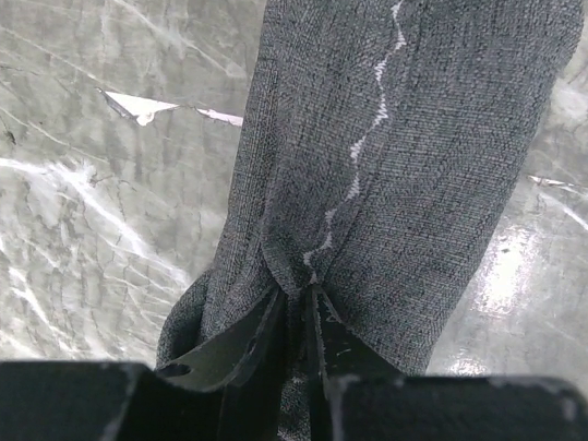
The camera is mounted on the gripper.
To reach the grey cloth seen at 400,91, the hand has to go right.
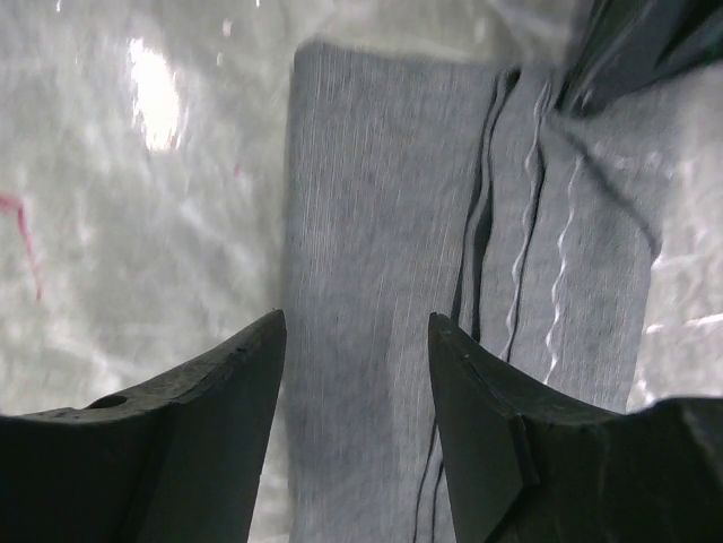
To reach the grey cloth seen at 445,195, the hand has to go right.
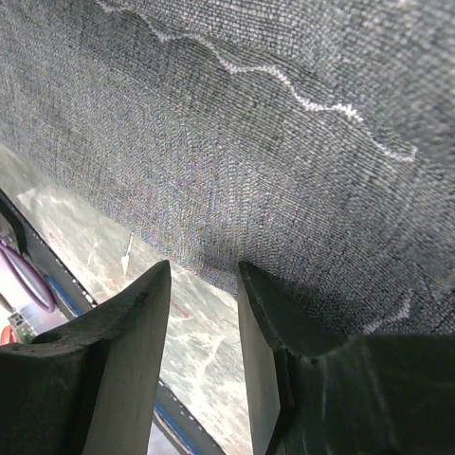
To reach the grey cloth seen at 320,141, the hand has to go right.
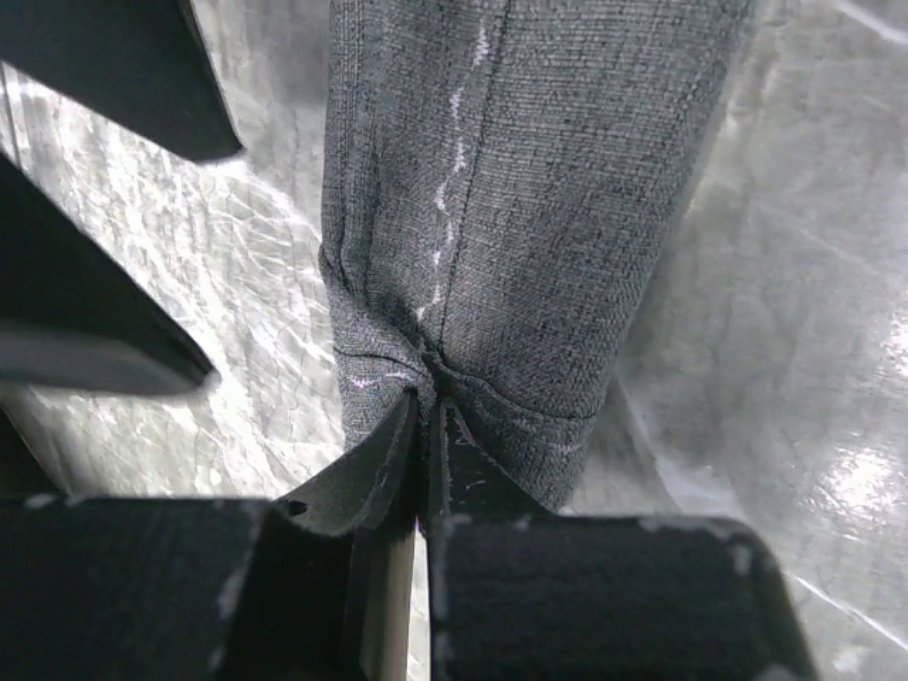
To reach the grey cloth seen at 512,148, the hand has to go right.
